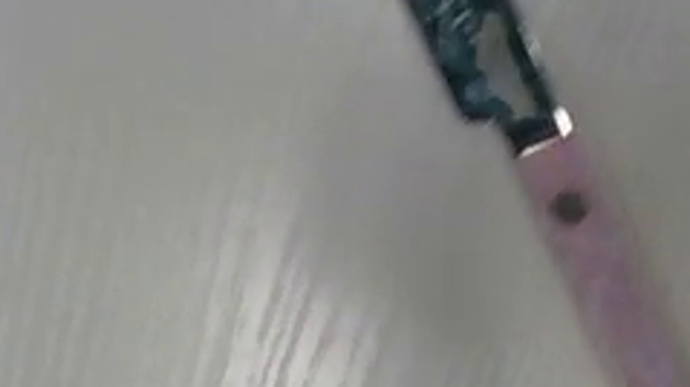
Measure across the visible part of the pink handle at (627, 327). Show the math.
Real span ≈ 1.4 cm
Opposite edges: (592, 344), (660, 312)
Apparent span = √((660 − 592)² + (344 − 312)²) = 75 px
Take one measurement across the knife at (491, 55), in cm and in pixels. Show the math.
Real span ≈ 1.7 cm
Opposite edges: (442, 78), (531, 38)
Apparent span = √((531 − 442)² + (78 − 38)²) = 98 px
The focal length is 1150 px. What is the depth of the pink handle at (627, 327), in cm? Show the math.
Distance from the camera = focal length × real span ÷ apparent span = 1150 × 1.4 ÷ 75 = 21.5 cm
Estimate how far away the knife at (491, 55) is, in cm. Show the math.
Distance from the camera = focal length × real span ÷ apparent span = 1150 × 1.7 ÷ 98 = 19.9 cm
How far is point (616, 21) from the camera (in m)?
0.201
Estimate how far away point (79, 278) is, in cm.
21.6
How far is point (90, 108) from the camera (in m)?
0.208
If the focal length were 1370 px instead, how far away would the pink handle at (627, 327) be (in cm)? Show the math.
Distance from the camera = focal length × real span ÷ apparent span = 1370 × 1.4 ÷ 75 = 25.6 cm
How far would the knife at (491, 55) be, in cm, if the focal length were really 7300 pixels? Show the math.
Distance from the camera = focal length × real span ÷ apparent span = 7300 × 1.7 ÷ 98 = 126.6 cm
